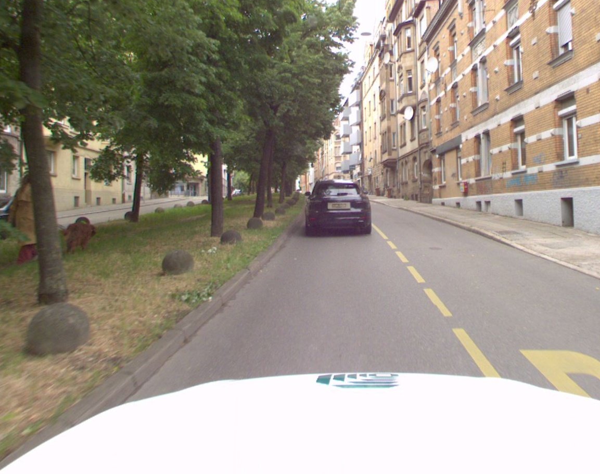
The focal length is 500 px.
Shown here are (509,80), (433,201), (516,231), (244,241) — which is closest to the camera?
(244,241)

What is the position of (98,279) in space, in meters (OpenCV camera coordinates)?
(-2.93, 0.58, 7.97)

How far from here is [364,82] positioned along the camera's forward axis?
6725cm

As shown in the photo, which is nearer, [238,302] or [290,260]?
[238,302]

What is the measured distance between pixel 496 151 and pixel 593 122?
7.43 metres

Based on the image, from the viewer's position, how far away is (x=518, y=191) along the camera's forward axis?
1819cm

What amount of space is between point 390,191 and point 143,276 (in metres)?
40.7

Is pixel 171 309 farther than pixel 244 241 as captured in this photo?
No

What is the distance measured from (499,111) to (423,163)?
1530 cm

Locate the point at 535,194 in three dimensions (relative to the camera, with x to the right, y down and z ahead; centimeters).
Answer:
(815, -142, 1656)

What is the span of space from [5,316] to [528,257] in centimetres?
908

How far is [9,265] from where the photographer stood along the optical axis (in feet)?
34.0

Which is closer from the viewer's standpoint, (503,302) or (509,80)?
(503,302)

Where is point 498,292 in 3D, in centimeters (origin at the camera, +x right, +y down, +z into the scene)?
(286, 77, 703)

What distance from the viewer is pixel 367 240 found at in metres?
13.6

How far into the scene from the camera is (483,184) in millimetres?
22206

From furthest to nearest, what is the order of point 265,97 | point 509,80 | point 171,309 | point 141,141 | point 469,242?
point 509,80 → point 265,97 → point 469,242 → point 141,141 → point 171,309

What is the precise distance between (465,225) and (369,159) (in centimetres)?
4914

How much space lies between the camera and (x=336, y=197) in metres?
14.3

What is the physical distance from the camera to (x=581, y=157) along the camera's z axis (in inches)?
531

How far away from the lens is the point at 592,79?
12572 mm

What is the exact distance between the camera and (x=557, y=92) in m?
14.6

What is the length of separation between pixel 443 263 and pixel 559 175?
8006 mm
